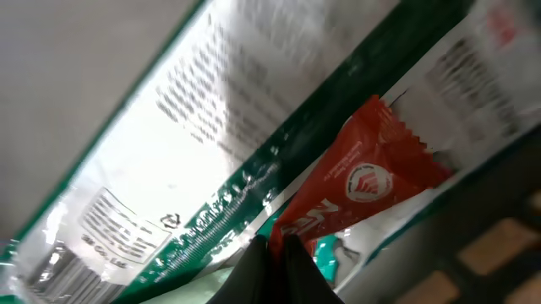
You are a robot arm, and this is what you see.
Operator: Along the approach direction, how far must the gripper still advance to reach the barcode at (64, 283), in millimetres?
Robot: Approximately 18 millimetres.
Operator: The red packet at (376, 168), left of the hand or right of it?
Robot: Right, as far as I can tell.
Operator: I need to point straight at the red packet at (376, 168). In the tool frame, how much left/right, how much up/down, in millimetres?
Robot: It's 37 millimetres right and 25 millimetres up in the gripper's frame.
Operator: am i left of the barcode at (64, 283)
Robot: No
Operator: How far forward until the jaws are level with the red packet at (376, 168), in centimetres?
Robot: Roughly 1.2 centimetres.
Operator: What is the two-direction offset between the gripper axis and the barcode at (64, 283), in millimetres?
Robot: The alignment correction needed for the barcode at (64, 283) in gripper coordinates is 98 millimetres left and 41 millimetres down.
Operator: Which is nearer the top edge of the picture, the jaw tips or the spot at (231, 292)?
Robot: The jaw tips are closer to the top edge than the spot at (231, 292).
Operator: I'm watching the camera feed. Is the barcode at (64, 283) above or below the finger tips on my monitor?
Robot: The barcode at (64, 283) appears below the finger tips in the picture.
